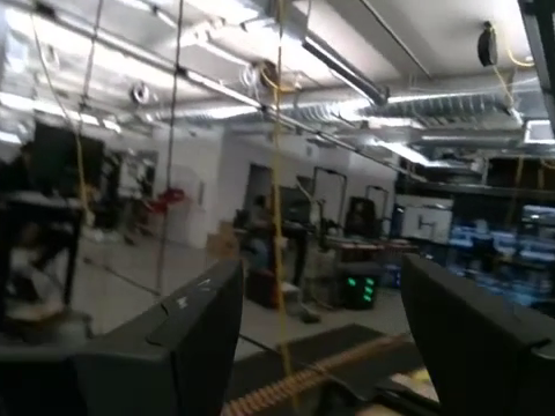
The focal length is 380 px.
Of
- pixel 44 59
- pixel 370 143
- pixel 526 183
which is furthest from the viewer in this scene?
pixel 370 143

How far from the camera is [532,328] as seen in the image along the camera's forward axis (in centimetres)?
6.2

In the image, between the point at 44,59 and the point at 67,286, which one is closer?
the point at 67,286

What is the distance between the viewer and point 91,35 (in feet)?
12.288

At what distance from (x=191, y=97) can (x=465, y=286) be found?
18.985ft

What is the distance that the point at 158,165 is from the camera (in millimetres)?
5457

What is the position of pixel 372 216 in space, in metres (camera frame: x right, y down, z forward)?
(1.372, 0.126, 5.364)

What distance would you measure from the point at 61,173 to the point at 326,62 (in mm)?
2656

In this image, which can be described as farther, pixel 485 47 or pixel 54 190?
pixel 485 47

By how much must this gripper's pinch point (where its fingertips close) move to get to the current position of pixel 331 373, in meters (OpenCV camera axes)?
(0.377, 1.180, 2.572)

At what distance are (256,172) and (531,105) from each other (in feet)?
11.579

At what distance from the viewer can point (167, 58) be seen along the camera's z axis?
4.335 metres

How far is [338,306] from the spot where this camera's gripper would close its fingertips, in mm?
4540

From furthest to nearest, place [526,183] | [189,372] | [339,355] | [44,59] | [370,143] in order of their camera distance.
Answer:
1. [370,143]
2. [526,183]
3. [44,59]
4. [339,355]
5. [189,372]

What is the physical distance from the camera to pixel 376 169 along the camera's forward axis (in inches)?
213.37

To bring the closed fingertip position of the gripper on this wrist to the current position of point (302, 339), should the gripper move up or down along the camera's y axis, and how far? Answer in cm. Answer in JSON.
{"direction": "down", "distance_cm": 114.6}

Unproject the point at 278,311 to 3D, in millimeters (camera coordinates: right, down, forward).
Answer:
(8, 1116, 4029)

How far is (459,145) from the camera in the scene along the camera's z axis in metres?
5.040

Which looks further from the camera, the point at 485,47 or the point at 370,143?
the point at 370,143

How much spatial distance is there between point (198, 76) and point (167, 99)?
1.136m

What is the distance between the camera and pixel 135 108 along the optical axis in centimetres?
529.9

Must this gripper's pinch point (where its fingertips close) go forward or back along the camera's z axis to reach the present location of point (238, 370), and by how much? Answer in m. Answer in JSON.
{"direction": "forward", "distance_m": 2.430}

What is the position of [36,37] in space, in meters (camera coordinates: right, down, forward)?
(-2.448, -1.733, 3.824)

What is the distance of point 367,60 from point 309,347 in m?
3.064

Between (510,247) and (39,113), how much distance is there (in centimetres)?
567.7

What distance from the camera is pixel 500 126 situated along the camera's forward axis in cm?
452.3

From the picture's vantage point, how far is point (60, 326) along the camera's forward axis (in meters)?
2.561
